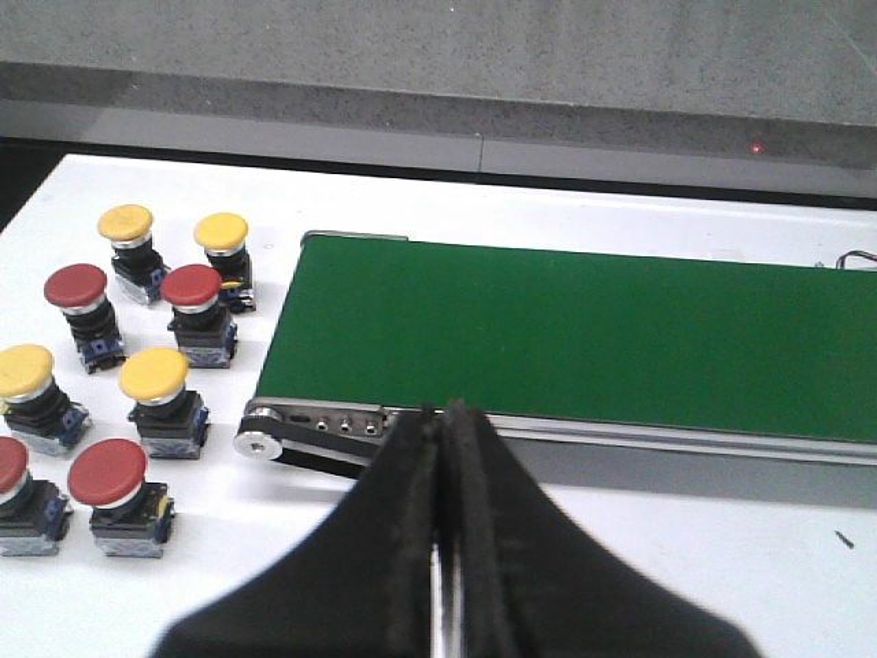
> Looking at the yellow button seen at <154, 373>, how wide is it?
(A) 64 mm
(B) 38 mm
(B)
